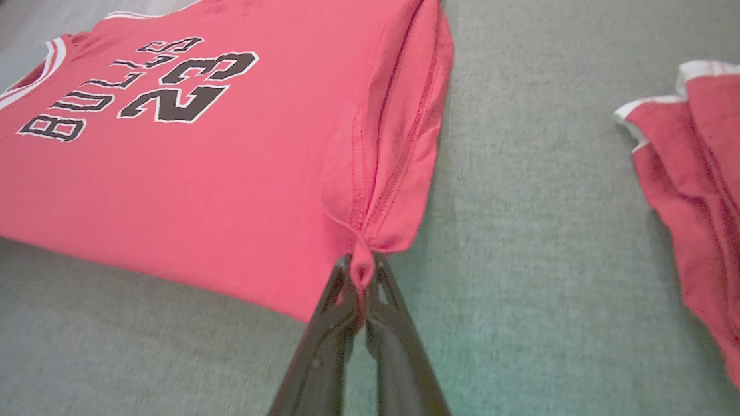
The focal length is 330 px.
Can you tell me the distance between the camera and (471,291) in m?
0.15

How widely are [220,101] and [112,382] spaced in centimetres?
18.1

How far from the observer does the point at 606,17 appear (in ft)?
0.75

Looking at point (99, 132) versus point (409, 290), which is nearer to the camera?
point (409, 290)

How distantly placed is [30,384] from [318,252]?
0.20 meters

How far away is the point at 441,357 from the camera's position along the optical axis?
14.0 centimetres

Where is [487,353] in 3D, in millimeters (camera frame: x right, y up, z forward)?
(51, -63, 138)

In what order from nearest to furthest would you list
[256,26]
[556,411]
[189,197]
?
[556,411] → [189,197] → [256,26]

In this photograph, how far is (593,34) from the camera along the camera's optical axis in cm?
22.0

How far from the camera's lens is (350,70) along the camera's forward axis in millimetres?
219

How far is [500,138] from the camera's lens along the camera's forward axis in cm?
18.5

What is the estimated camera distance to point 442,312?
0.486 ft

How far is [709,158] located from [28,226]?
350 millimetres

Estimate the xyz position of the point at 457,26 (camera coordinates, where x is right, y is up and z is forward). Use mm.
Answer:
(62, 128, 243)

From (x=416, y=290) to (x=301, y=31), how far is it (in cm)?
21.8

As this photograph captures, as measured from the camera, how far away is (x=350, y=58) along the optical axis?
0.23 meters

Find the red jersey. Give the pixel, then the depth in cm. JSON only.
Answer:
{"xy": [197, 172], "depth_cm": 18.9}

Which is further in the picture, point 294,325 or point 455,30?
point 455,30
